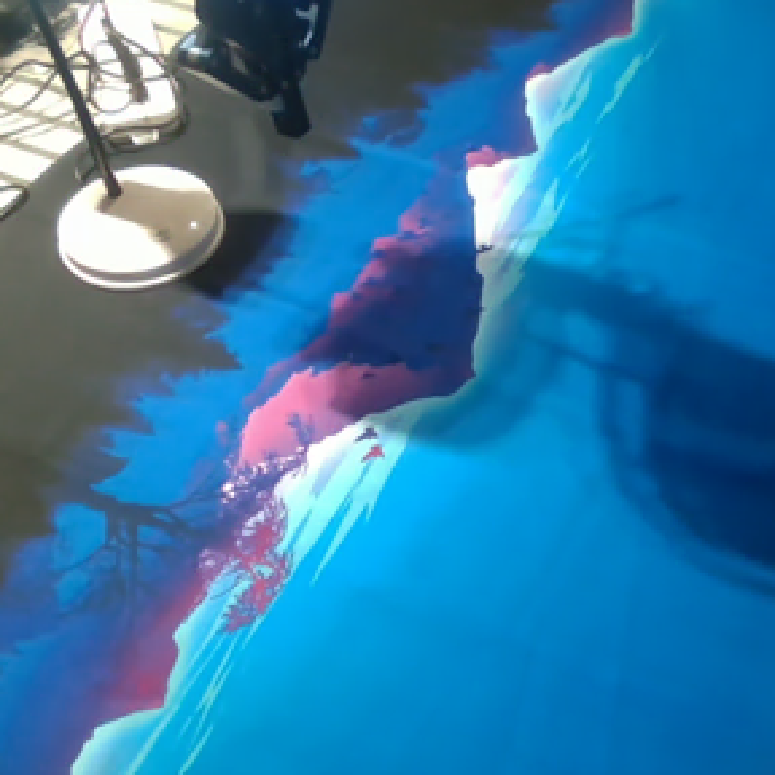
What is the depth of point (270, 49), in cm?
77.7
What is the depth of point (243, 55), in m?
0.794
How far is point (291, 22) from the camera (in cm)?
78.3
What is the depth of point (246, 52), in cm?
79.0
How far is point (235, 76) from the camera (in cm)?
76.7
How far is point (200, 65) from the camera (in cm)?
74.9
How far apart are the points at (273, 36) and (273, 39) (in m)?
0.002
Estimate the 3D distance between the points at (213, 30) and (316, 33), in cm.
8.2
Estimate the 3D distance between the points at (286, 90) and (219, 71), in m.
0.064
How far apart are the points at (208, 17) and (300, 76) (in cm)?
8.1
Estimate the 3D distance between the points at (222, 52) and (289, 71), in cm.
6.6
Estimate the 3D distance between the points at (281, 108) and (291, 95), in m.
0.011
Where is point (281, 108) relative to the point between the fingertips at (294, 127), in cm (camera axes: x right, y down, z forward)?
-0.6, -0.7, -2.6
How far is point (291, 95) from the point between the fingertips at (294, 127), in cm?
3.2
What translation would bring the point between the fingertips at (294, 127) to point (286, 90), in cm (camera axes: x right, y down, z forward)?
-0.1, -1.8, -3.3
